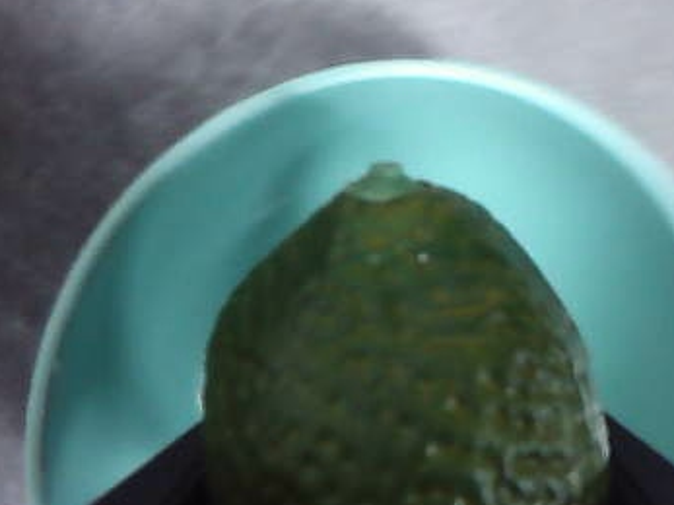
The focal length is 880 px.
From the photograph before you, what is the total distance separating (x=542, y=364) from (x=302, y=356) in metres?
0.03

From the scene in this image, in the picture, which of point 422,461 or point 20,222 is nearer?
point 422,461

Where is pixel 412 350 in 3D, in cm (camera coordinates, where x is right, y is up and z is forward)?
(0.8, -1.0, 9.0)

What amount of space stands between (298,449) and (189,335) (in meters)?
0.08

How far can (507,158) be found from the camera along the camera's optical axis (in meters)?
0.16

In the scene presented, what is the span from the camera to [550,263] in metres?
0.17

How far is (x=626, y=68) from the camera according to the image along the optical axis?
0.688ft

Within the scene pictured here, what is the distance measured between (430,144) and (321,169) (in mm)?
21

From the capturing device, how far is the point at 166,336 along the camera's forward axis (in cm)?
16.5

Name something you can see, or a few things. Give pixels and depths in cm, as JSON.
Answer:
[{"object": "avocado", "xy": [403, 401], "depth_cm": 8.6}, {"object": "bowl", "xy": [103, 321], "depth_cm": 14.7}]

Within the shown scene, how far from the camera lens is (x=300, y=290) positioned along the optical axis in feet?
0.32

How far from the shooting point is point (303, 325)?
9.5 cm

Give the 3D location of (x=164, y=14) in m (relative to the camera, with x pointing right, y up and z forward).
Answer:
(-0.037, 0.051, 0.190)

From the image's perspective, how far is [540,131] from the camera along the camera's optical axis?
0.505ft

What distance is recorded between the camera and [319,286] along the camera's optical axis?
0.10 m

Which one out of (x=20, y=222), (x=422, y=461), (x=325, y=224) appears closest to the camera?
(x=422, y=461)

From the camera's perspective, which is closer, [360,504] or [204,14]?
[360,504]

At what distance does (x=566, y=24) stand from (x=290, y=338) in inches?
5.61
